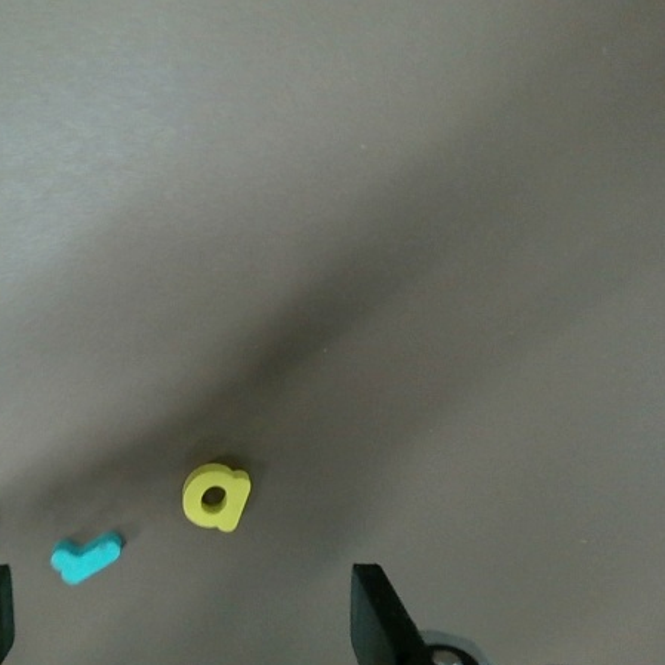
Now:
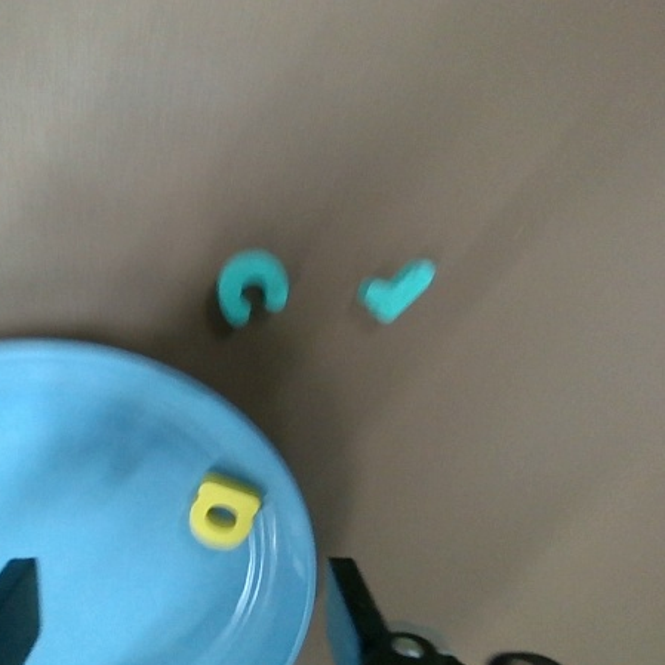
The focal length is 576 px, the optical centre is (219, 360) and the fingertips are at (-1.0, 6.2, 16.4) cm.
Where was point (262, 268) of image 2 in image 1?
out of view
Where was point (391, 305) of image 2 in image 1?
[76, 572]
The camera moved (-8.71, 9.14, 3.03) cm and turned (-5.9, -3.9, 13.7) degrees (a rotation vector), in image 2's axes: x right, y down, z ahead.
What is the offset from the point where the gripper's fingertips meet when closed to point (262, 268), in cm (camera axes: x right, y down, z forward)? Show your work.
Same point in image 1: out of view, so can't triangulate
Depth by eye ≈ 19.8 cm
Right of the camera = (x - centre x) × depth / focal length = (262 - 219) × 19.8 / 576 = 1.5 cm
Down from the camera = (y - centre y) × depth / focal length = (268 - 360) × 19.8 / 576 = -3.2 cm
Offset = (right, down, depth) - fingertips = (1.5, -3.2, 19.8) - (-1.0, 6.2, 16.4) = (2.5, -9.4, 3.4) cm
Between the fingers? no
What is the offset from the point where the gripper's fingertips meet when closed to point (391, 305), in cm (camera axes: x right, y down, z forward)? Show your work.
Same point in image 1: (76, 572)
Lens distortion: small
Without the rotation = (76, 572) rotated by (5.9, 3.9, -13.7) degrees = (165, 527)
Parallax in x = 165 - 391 = -226 px
Pixels from centre = 165 - 219 = -54 px
Depth = (focal length × move right - pixels from centre × move ahead) / parallax = (576 × (-8.71) - (-54) × 3.03) / (-226) = (-5016.96 - (-163.62)) / (-226) = -4853.34 / (-226) = 21.5 cm
Right of the camera = (x - centre x) × depth / focal length = (391 - 219) × 21.5 / 576 = 6.4 cm
Down from the camera = (y - centre y) × depth / focal length = (305 - 360) × 21.5 / 576 = -2.1 cm
Offset = (right, down, depth) - fingertips = (6.4, -2.1, 21.5) - (-1.0, 6.2, 16.4) = (7.4, -8.3, 5.1) cm
Between the fingers? no
